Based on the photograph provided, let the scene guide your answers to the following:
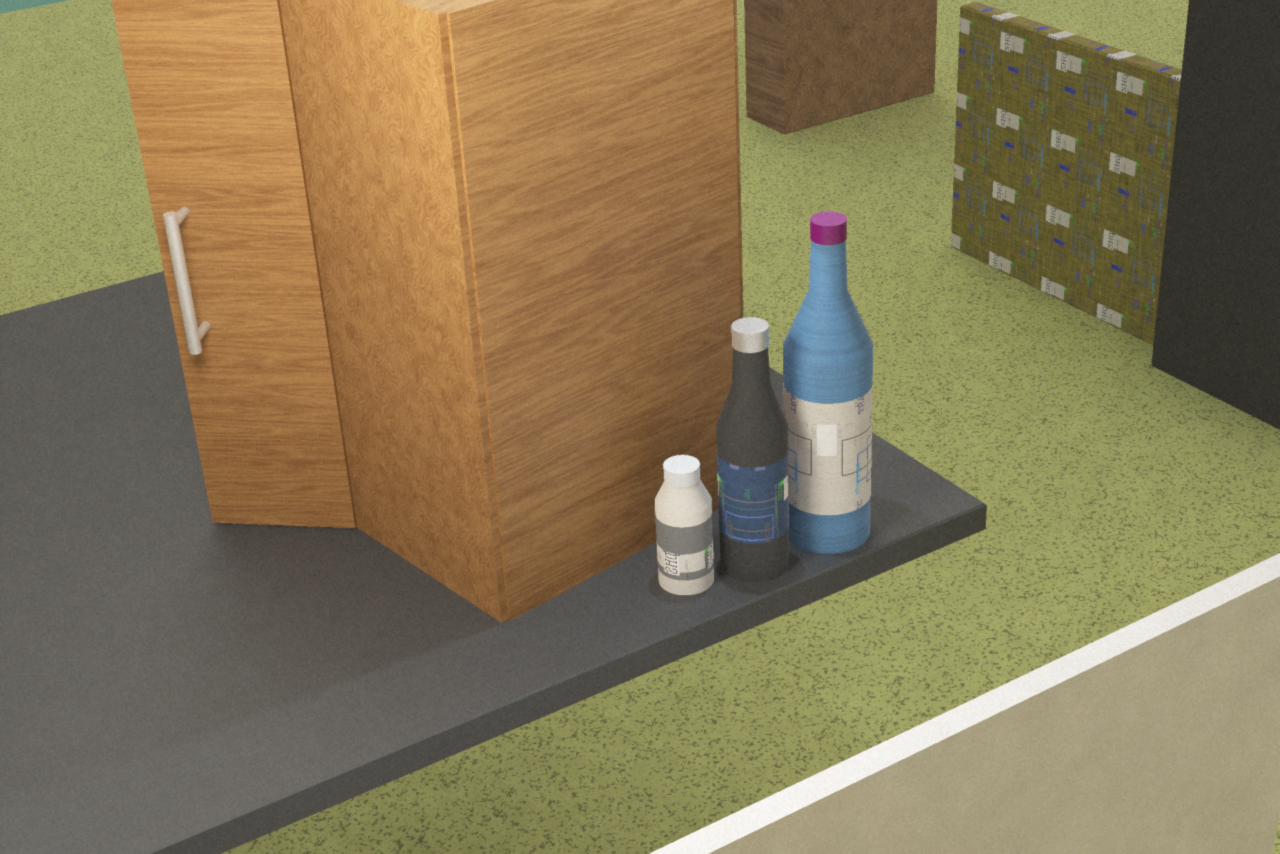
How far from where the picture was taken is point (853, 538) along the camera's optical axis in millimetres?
1594

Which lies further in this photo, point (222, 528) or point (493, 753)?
point (493, 753)

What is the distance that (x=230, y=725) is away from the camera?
142.6 centimetres

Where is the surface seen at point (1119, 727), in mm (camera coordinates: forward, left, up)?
(1285, -338, -212)

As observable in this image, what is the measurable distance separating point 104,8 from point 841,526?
4605 mm

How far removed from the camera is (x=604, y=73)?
4.563 feet

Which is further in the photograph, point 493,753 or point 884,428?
point 884,428

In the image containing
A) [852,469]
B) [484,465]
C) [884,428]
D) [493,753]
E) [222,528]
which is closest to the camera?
[484,465]

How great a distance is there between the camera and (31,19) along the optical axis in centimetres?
552.0

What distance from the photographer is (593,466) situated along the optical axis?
5.033ft

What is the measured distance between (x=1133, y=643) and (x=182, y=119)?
0.85 m

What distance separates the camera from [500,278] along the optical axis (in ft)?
4.56

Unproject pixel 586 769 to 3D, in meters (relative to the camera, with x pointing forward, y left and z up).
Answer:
(2.386, 0.070, -0.449)

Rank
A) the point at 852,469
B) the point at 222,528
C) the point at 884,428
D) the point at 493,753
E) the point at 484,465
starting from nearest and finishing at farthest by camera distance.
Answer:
the point at 484,465, the point at 852,469, the point at 222,528, the point at 493,753, the point at 884,428

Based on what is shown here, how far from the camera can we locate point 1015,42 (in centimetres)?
340.5

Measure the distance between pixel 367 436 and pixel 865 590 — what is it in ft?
4.20

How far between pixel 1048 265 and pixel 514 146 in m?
2.33

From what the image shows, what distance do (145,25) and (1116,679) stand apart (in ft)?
2.94

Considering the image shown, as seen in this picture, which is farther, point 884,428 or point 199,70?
point 884,428

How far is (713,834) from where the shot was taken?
1.11 meters

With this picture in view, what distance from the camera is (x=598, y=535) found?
1.57 meters

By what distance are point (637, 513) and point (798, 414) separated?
0.558 feet

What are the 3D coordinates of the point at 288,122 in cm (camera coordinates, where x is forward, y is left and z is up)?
(147.1, 28.4, 24.6)
